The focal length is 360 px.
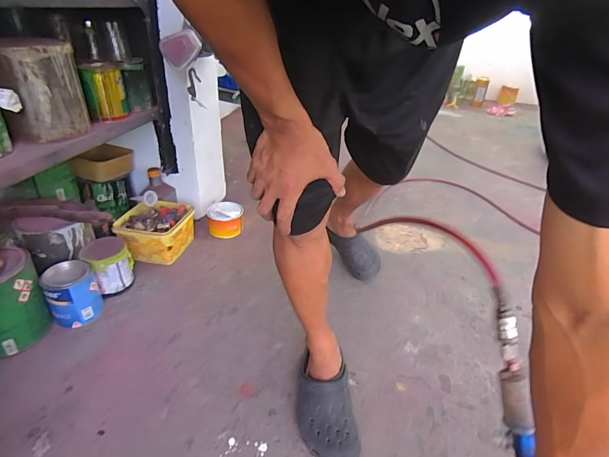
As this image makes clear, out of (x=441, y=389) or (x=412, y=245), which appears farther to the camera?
(x=412, y=245)

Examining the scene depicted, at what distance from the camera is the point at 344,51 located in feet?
1.618

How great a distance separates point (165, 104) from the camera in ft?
3.722

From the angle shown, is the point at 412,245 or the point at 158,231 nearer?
the point at 158,231

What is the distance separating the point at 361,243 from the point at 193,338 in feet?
1.858

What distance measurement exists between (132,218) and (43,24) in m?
0.587

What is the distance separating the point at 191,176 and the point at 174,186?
8.0cm

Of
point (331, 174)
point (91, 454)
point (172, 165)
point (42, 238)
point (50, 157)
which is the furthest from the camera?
point (172, 165)

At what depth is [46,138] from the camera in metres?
0.835

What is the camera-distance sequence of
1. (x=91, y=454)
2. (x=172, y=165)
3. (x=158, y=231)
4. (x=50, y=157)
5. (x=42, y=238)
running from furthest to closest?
(x=172, y=165) > (x=158, y=231) > (x=42, y=238) > (x=50, y=157) > (x=91, y=454)

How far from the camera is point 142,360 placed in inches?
33.72

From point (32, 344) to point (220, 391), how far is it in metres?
0.477

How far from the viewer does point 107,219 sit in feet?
3.223

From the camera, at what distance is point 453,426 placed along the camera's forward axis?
0.749m

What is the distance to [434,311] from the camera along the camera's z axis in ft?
3.377

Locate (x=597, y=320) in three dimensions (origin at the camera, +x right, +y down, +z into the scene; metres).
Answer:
(0.184, 0.057, 0.222)

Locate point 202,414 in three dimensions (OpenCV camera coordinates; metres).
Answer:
(-0.207, 0.378, 0.759)

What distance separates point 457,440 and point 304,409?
12.25 inches

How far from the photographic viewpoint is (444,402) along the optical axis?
0.793m

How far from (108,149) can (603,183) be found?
126.8cm

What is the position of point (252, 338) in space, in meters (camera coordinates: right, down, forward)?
(-0.129, 0.274, 0.918)

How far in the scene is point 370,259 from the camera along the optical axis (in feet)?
3.707
